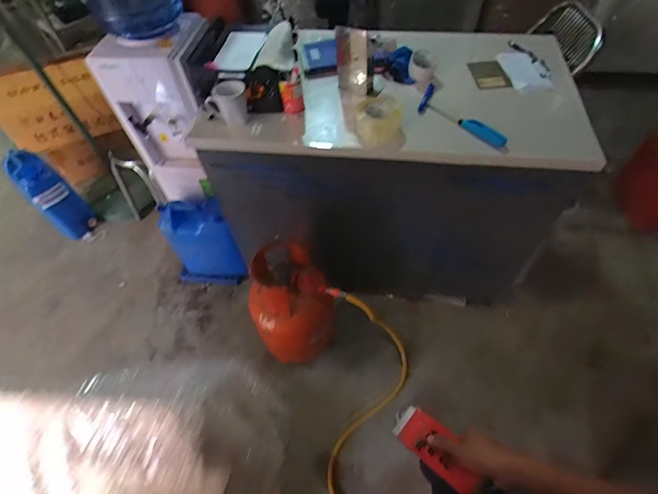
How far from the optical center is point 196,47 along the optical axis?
1.056 m

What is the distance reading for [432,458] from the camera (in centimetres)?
62.6

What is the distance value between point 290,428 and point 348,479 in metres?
0.269

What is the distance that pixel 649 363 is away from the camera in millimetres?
1410

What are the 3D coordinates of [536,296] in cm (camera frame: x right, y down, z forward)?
(100.1, 23.7, 175.2)

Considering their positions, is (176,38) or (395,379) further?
(395,379)

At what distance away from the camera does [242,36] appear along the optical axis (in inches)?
46.86

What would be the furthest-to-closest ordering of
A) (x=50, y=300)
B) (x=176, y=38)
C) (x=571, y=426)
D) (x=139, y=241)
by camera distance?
(x=139, y=241)
(x=50, y=300)
(x=571, y=426)
(x=176, y=38)

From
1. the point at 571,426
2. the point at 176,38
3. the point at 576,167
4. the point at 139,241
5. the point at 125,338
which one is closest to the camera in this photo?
the point at 576,167

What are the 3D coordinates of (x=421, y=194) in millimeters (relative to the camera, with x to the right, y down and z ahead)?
(304, -173, 1199)

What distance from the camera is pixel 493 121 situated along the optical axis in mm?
1340

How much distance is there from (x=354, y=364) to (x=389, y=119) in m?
0.961

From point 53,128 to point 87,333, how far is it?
1.329 metres

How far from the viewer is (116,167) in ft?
5.966

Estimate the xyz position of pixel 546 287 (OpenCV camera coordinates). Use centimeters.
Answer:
(103.5, 19.4, 173.1)

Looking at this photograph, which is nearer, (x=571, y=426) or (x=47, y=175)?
(x=571, y=426)

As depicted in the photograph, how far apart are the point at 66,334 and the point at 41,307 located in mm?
358

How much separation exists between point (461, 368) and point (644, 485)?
2.220 feet

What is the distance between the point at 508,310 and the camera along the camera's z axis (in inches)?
60.01

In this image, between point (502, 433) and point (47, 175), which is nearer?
point (502, 433)

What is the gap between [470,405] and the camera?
1453mm

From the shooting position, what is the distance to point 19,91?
2.061 metres

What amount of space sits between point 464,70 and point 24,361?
2.071 meters
